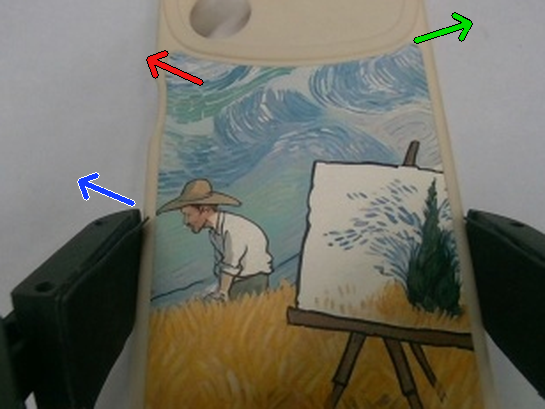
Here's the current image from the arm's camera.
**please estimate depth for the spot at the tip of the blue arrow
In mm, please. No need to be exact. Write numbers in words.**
one hundred eight millimetres

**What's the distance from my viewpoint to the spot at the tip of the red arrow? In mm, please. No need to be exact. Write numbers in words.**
one hundred twenty-two millimetres

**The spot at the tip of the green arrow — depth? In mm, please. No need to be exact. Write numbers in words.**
one hundred twenty-eight millimetres

